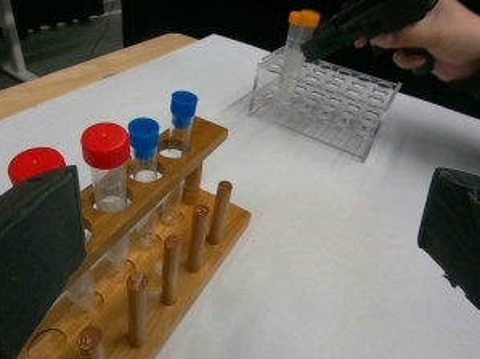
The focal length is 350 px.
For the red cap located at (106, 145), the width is 1.9 cm.
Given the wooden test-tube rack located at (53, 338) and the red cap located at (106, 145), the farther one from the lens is the wooden test-tube rack.
